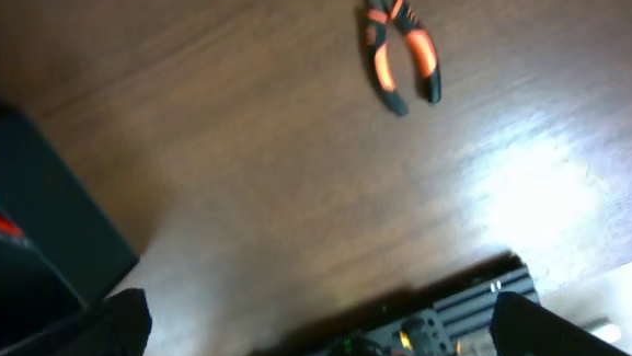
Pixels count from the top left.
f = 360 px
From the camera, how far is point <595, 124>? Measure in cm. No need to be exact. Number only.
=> 32
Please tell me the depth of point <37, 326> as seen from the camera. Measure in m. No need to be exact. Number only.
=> 0.41
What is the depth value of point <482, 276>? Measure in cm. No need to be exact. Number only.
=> 37
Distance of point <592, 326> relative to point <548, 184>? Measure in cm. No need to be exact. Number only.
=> 19
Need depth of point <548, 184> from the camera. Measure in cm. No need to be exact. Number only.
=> 34
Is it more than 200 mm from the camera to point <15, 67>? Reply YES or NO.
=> YES.
